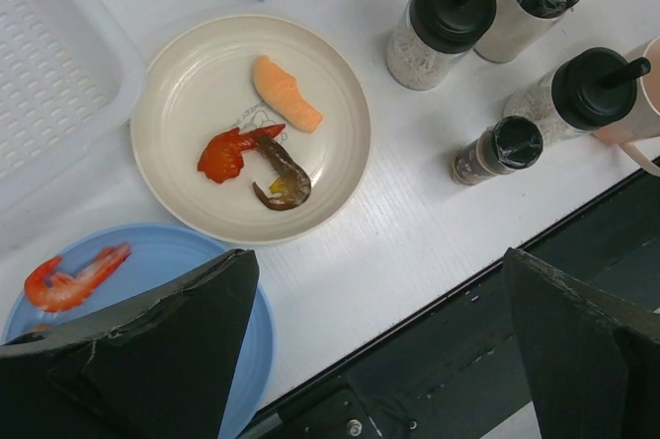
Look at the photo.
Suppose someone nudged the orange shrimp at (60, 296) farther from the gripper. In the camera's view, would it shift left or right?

Left

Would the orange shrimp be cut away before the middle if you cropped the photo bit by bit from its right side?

No

